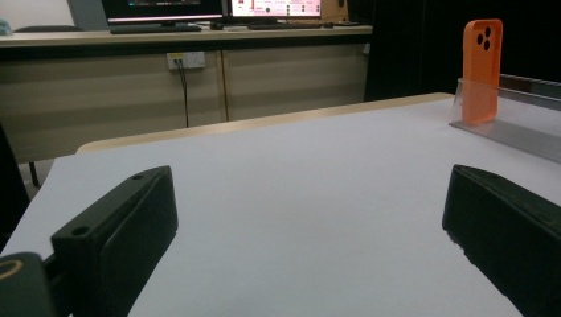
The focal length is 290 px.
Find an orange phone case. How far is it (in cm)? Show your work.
Location: (483, 29)
Opposite edges: (480, 122), (483, 20)
Span in pixels = sqrt((483 - 480)^2 + (122 - 20)^2) = 102 px
Actual span ≈ 14.8 cm
Depth = focal length * actual span / span in pixels = 290 * 14.8 / 102 = 42.1 cm
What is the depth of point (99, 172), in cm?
32.9
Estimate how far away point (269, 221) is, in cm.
25.5
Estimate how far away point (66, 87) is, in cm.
118.5
